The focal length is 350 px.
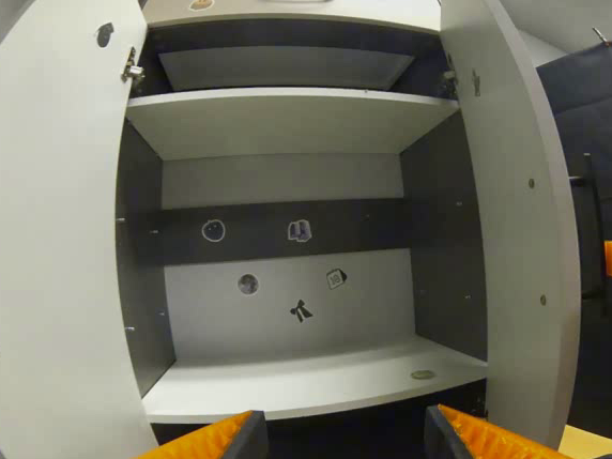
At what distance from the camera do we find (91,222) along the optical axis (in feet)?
0.971

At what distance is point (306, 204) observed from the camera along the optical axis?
0.661m

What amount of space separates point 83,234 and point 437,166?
20.68 inches

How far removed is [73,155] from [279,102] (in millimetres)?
290

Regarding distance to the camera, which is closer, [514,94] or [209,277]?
[514,94]

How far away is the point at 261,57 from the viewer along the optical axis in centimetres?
55.7

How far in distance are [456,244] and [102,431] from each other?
0.542 meters

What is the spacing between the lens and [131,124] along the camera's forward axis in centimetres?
44.9

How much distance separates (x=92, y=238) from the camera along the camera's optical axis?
0.298 metres

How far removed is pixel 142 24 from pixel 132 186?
28.2 centimetres

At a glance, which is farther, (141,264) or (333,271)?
(333,271)

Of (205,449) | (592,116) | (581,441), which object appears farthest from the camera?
(592,116)

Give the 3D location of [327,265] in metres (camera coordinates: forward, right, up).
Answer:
(0.649, 0.042, -0.079)

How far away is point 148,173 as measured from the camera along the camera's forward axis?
54.4 centimetres

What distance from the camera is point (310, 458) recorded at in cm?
48.7

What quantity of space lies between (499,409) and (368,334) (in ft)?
1.096

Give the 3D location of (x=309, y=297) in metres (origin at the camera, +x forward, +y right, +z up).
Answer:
(0.637, 0.006, -0.147)

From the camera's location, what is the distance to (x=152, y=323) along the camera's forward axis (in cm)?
49.5

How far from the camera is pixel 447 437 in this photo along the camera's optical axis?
101 mm

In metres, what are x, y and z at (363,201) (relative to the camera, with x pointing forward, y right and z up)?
(0.677, 0.114, 0.064)

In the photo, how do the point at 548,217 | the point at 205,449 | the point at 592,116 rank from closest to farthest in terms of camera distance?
the point at 205,449 → the point at 548,217 → the point at 592,116

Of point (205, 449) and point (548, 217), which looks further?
point (548, 217)

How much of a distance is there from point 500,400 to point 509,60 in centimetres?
47.8
